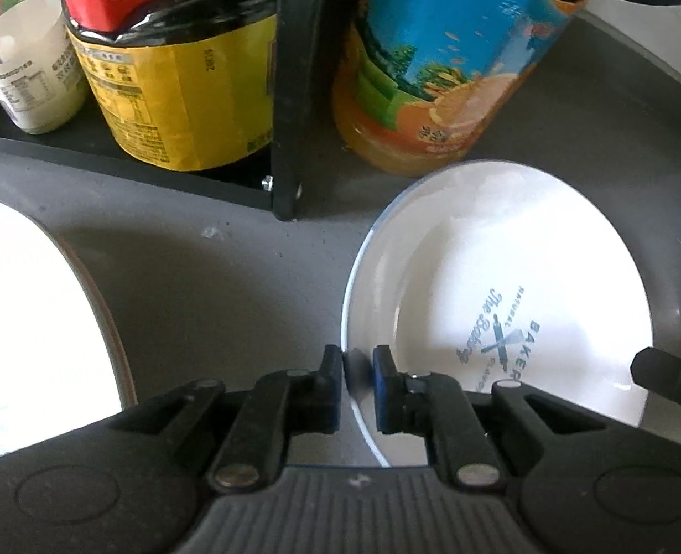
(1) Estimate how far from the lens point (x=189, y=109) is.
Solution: approximately 13.0 cm
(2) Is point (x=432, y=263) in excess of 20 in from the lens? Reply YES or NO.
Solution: NO
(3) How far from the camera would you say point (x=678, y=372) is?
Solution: approximately 14.1 cm
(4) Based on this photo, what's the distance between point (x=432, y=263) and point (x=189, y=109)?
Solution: approximately 12.3 cm
